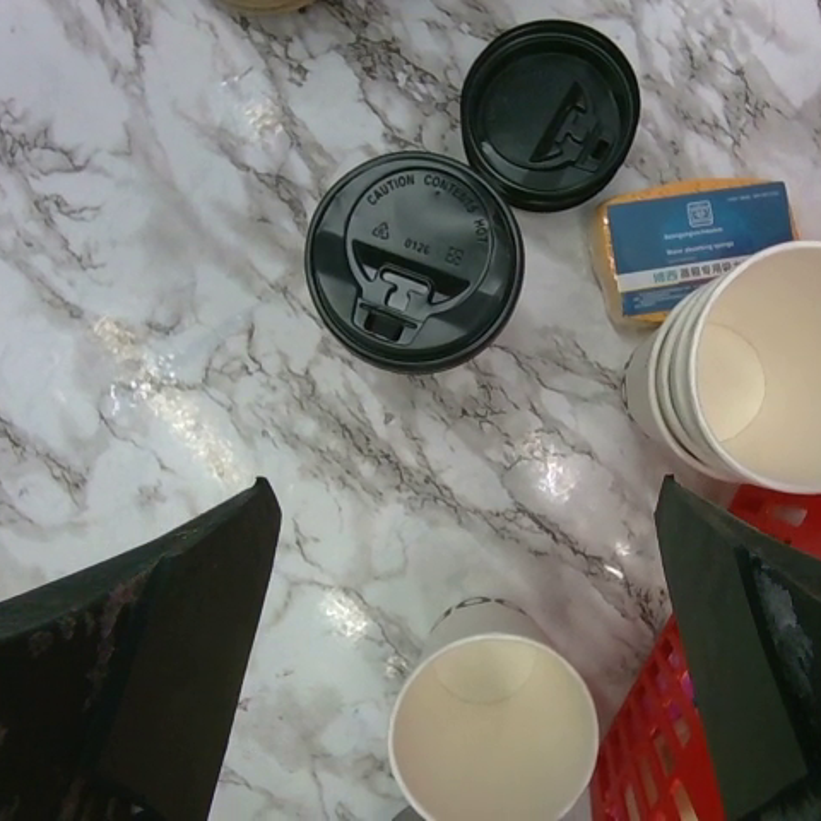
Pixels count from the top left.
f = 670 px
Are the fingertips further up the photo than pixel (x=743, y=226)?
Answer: No.
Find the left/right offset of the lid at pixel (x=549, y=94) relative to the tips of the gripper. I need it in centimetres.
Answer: 3.9 cm to the right to line up with the lid at pixel (x=549, y=94).
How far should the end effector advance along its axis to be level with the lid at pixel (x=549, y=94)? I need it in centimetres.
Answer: Still 27.7 cm.
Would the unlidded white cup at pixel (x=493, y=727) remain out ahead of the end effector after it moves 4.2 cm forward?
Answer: No.
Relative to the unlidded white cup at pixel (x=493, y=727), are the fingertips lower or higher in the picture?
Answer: The fingertips are higher in the picture.
